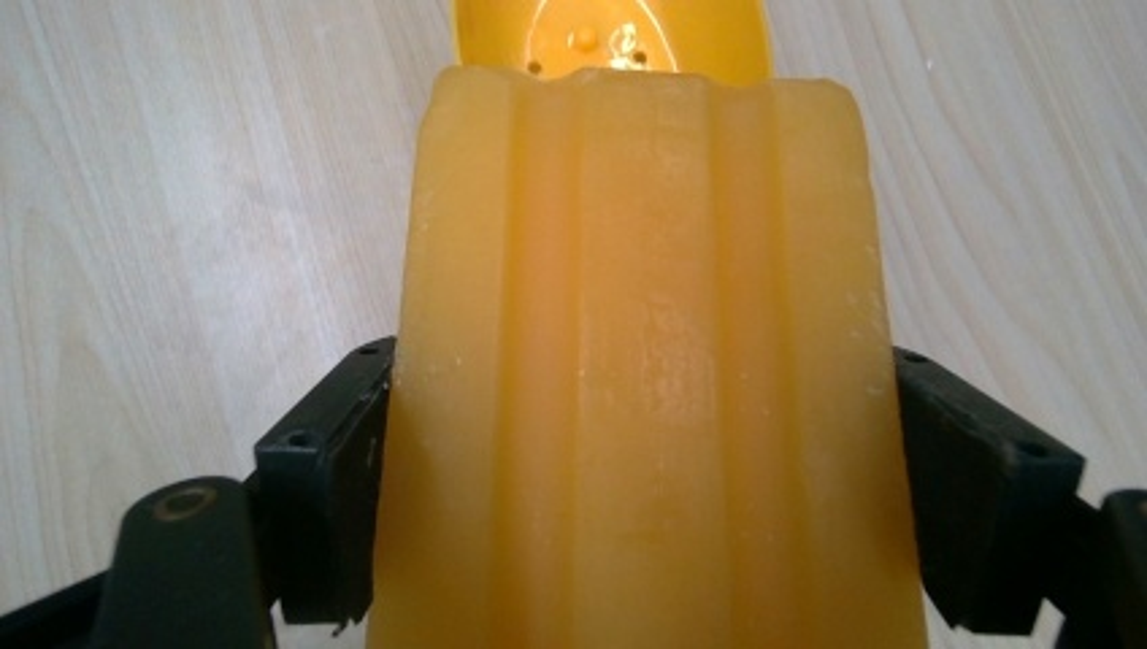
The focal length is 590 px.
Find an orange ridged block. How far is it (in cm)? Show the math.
Location: (637, 379)
Opposite edges: (396, 356), (891, 356)
Apparent size = 891 - 396 = 495 px
True size ≈ 6.5 cm
Distance from the camera = focal length · true size / apparent size = 590 · 6.5 / 495 = 7.7 cm
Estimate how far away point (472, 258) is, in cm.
7.8
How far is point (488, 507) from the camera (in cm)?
7.2
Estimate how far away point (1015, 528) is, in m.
0.06
